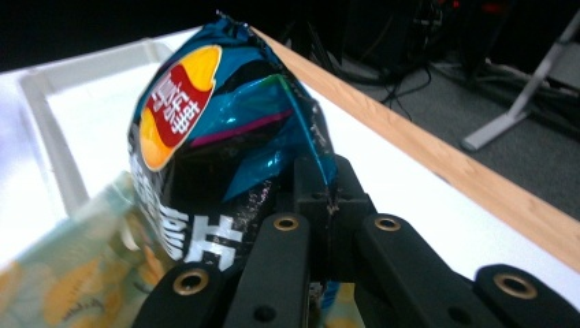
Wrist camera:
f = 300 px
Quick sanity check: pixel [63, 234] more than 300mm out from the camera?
Nope.
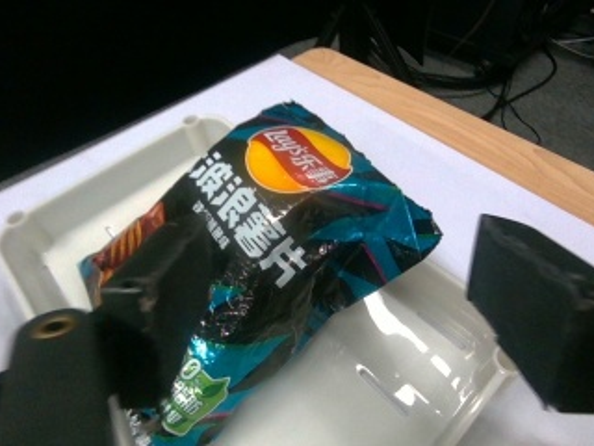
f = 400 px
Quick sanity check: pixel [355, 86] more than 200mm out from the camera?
Yep.
